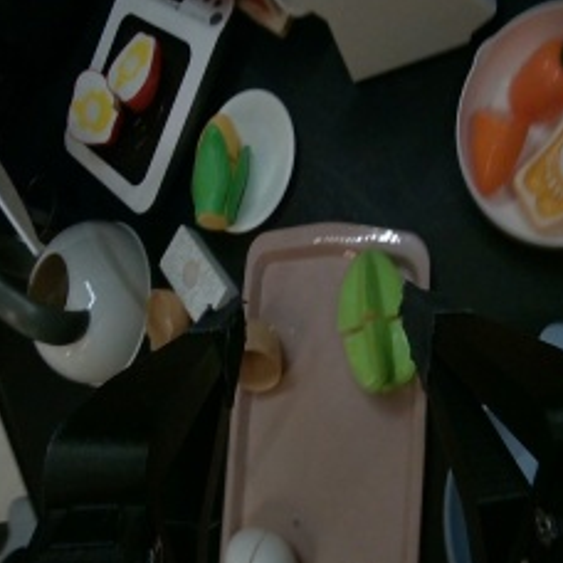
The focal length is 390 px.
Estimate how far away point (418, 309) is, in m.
0.13
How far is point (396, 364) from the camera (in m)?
0.23
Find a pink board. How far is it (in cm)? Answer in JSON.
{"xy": [322, 418], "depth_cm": 27.4}
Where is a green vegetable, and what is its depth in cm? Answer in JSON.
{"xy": [376, 322], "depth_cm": 22.9}
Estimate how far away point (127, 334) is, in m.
0.34
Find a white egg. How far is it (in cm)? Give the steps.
Location: (260, 554)
Endpoints: (225, 554), (292, 554)
Apparent span = 292 - 225 = 67 px
True span ≈ 4.5 cm
Distance from the camera = focal length * true span / apparent span = 390 * 4.5 / 67 = 26.2 cm
